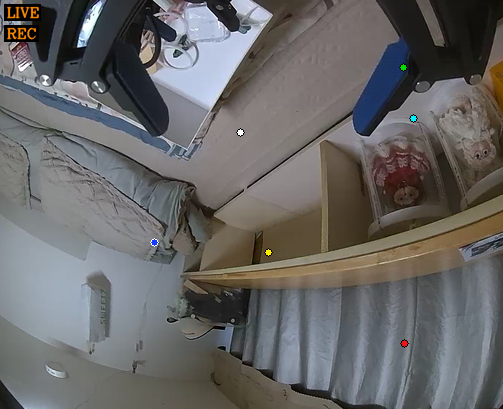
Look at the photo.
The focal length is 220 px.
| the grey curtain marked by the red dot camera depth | 37.5 cm |
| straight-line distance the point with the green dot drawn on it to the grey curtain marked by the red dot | 61.1 cm |
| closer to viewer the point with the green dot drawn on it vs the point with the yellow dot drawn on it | the point with the green dot drawn on it |
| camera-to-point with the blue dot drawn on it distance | 86.2 cm |
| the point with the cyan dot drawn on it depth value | 33.1 cm |
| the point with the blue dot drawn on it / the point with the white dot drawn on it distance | 61.0 cm |
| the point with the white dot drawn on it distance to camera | 52.4 cm |
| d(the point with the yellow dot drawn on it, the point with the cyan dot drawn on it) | 78.1 cm |
